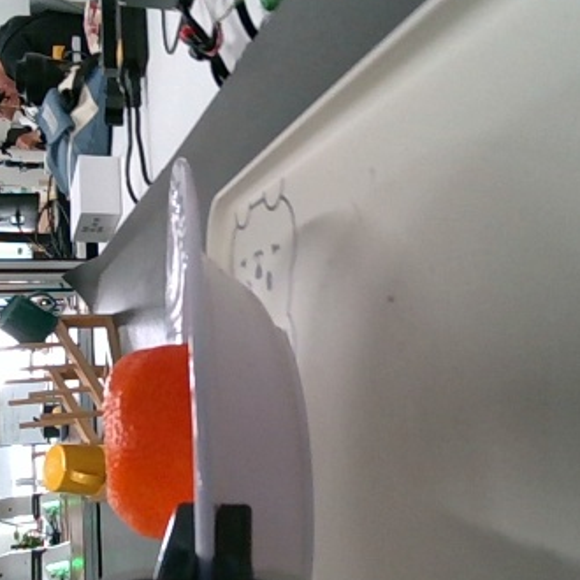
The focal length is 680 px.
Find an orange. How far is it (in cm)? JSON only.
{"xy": [146, 412], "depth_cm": 20.7}
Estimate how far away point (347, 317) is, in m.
0.270
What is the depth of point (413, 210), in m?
0.224
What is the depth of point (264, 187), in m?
0.367
